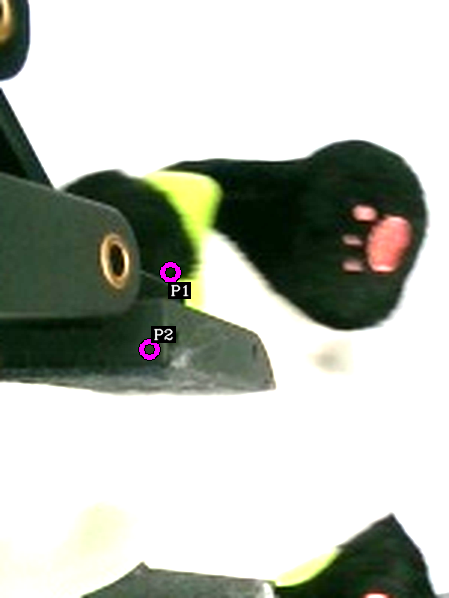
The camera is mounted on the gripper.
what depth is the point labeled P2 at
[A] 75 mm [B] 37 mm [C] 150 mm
A
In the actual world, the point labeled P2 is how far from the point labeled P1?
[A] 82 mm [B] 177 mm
A
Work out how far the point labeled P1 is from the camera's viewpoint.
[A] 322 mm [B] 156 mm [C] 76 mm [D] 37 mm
B
